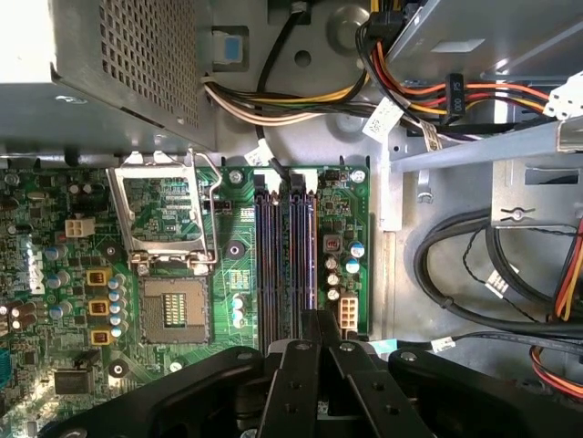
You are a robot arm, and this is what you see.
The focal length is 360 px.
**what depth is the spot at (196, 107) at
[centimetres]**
The camera is 17.6 cm from the spot at (196, 107).

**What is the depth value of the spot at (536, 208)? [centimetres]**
The camera is 17.3 cm from the spot at (536, 208).

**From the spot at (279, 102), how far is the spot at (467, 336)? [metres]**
Somewhere around 0.184 m.

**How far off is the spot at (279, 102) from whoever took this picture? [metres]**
Close to 0.207 m.

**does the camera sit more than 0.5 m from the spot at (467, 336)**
nope

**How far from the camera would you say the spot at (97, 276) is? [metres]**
0.211 m from the camera.

